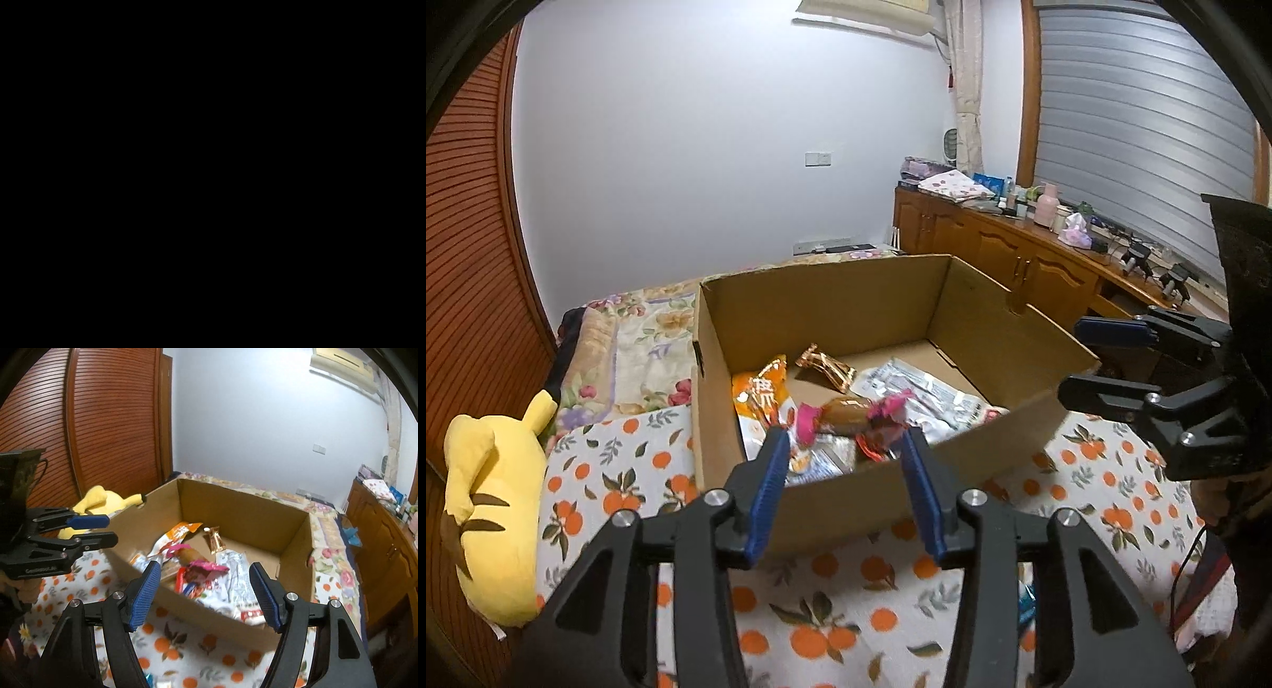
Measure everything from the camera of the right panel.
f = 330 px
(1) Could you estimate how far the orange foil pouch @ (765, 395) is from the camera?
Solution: Around 31.6 cm.
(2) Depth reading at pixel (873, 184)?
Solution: Around 200.8 cm.
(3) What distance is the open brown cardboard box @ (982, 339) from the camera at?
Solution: The camera is 34.8 cm from the open brown cardboard box @ (982, 339).
